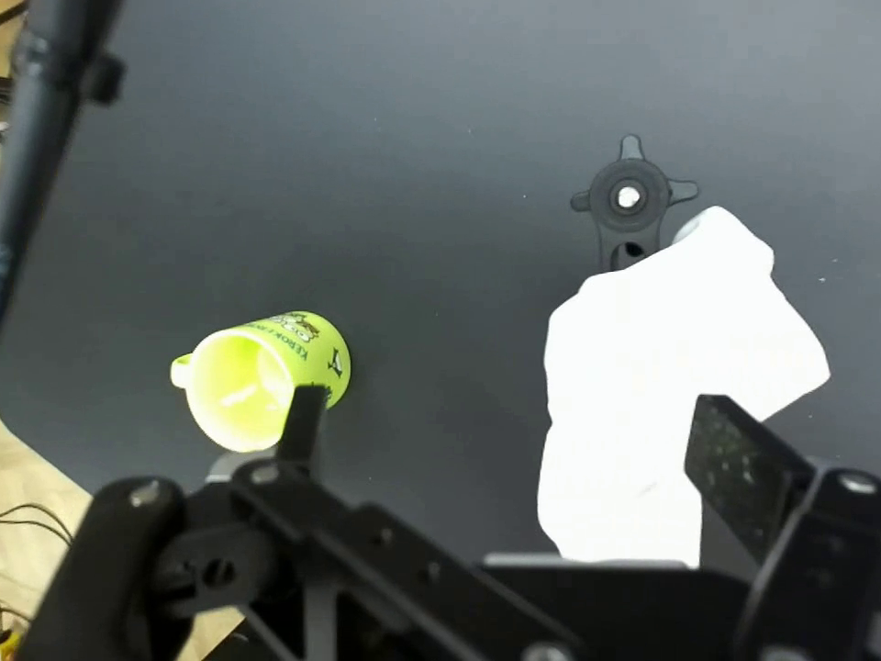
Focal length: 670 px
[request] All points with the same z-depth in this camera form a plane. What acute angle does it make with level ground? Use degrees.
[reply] 20 degrees
